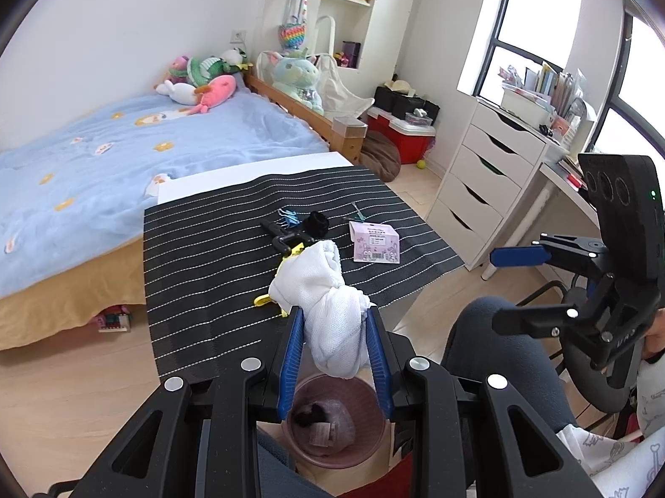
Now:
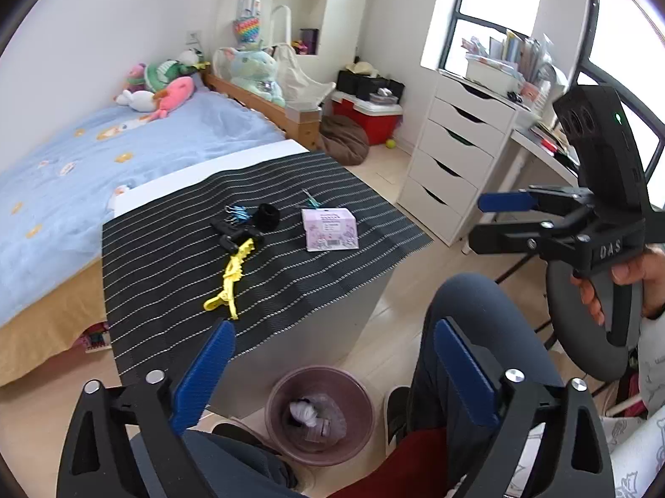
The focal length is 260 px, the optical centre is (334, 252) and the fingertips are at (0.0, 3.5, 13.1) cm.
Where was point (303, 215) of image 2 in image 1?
[350, 226]
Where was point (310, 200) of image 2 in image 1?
[357, 213]
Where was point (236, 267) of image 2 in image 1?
[287, 268]
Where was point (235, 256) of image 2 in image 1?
[287, 257]
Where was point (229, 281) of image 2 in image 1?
[281, 281]
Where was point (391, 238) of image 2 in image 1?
[428, 257]
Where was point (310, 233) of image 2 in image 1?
[358, 245]
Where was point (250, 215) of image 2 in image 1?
[300, 220]
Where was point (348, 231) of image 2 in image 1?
[392, 247]
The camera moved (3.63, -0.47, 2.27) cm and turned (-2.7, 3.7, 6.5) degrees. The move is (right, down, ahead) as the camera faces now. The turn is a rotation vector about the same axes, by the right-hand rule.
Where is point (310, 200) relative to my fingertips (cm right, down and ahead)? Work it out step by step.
Match in image 1: (357, 213)
Lens distortion: small
With the camera's turn undone = (357, 213) rotated by (2.7, -3.7, -6.5) degrees = (335, 199)
Shift in x = 335 - 310 = 25 px
Pixels from centre = 335 - 334 = 1 px
Depth = (focal length * move right - pixels from centre * move ahead) / shift = (260 * 3.63 - 1 * 2.27) / 25 = (943.8 - 2.27) / 25 = 941.53 / 25 = 37.7 cm
Right of the camera ~ -3.6 cm
Down from the camera ~ -7.7 cm
Offset = (right, down, depth) - fingertips = (-3.6, -7.7, 37.7) - (0.0, 3.5, 13.1) = (-3.6, -11.2, 24.6) cm
Between the fingers? no
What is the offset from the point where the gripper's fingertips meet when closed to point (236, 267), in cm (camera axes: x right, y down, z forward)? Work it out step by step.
Match in image 1: (287, 268)
Lens distortion: too large to triangulate
Depth by eye ~ 26.5 cm
Right of the camera ~ -10.6 cm
Down from the camera ~ 1.6 cm
Offset = (right, down, depth) - fingertips = (-10.6, 1.6, 26.5) - (0.0, 3.5, 13.1) = (-10.6, -1.9, 13.4) cm
Between the fingers? no
